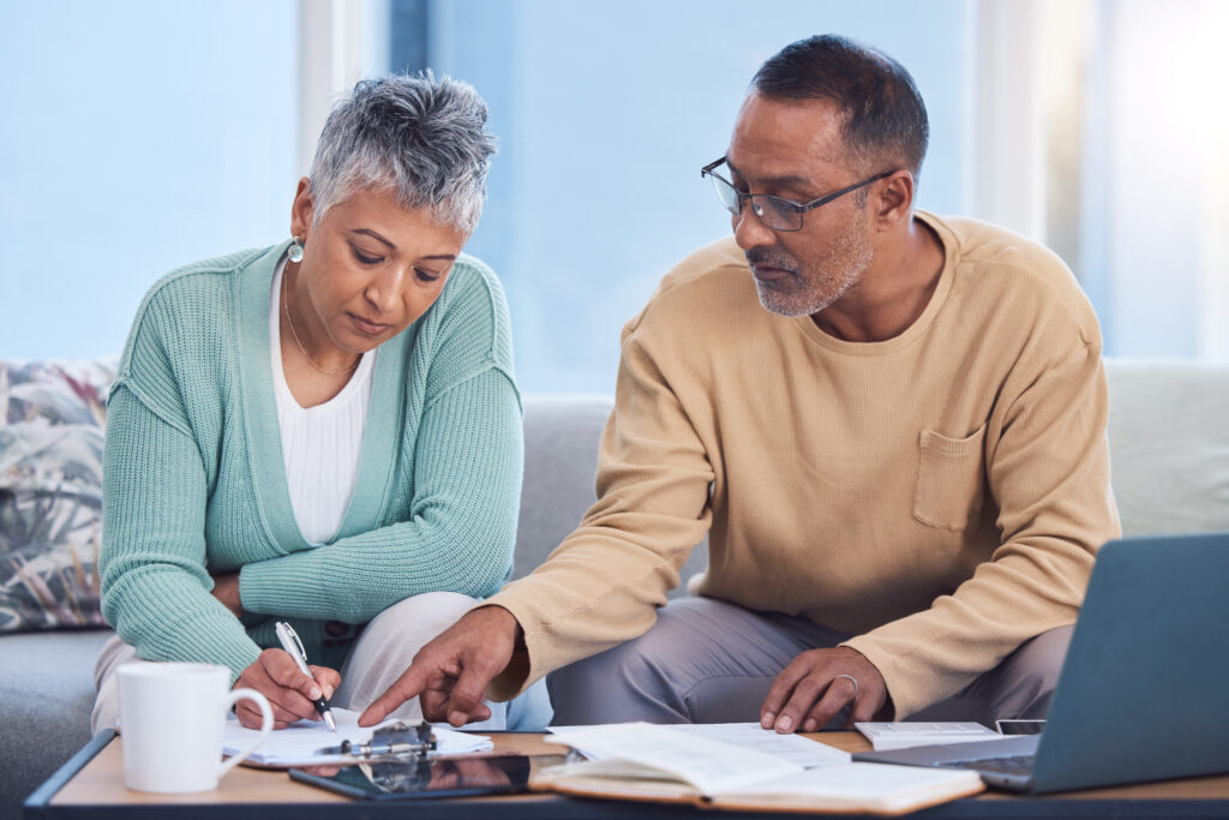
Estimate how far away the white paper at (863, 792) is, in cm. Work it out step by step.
Edge pixels: (724, 792), (978, 792)
True size across the view ≈ 25.6 cm
Size in pixels = 978 − 724 = 254 px
Focal length ≈ 3400 px
Depth = focal length × true size / size in pixels = 3400 × 25.6 / 254 = 342.7 cm
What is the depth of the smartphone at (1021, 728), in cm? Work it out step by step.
Edge pixels: (995, 727), (1043, 727)
True size across the view ≈ 5.2 cm
Size in pixels = 1043 − 995 = 48 px
Depth = focal length × true size / size in pixels = 3400 × 5.2 / 48 = 368.3 cm
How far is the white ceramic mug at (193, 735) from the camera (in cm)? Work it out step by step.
Edge pixels: (119, 727), (273, 727)
True size across the view ≈ 15.6 cm
Size in pixels = 273 − 119 = 154 px
Depth = focal length × true size / size in pixels = 3400 × 15.6 / 154 = 344.4 cm
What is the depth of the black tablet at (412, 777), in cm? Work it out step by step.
Edge pixels: (290, 776), (568, 760)
True size across the view ≈ 28.7 cm
Size in pixels = √((568 − 290)² + (776 − 760)²) = 278 px
Depth = focal length × true size / size in pixels = 3400 × 28.7 / 278 = 351.0 cm
